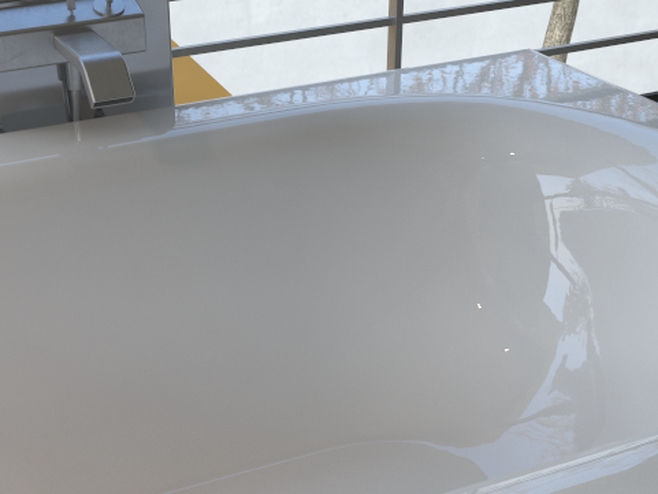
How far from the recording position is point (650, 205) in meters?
1.94

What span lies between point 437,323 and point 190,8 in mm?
2354

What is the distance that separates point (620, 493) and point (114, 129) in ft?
3.88

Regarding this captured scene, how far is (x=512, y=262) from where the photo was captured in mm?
2118

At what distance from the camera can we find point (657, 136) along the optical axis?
2.02 m

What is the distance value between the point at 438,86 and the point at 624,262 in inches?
19.5

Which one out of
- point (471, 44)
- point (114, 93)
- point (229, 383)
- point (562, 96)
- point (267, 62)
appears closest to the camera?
point (114, 93)

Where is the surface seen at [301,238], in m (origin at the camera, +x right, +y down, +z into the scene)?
(-0.05, -0.01, 2.11)

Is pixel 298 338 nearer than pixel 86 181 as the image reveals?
No

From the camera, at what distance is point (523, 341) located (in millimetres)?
2085

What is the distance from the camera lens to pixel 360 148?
213 centimetres

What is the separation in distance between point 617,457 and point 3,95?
1.29 m

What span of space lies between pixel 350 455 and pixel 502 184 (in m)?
0.53

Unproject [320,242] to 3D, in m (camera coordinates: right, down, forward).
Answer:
(-0.01, -0.01, 2.12)

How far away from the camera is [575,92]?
2.22 m

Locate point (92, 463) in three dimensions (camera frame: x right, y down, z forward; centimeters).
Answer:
(-38, 35, 190)

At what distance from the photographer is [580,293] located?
80.4 inches

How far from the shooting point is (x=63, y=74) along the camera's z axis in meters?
2.10

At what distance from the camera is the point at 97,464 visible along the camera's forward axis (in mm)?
1906

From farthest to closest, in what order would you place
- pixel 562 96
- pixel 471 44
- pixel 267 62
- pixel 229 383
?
pixel 471 44, pixel 267 62, pixel 562 96, pixel 229 383

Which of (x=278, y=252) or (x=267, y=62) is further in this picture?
(x=267, y=62)

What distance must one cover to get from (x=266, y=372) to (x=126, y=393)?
246mm

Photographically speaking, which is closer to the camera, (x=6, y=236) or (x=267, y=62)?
(x=6, y=236)
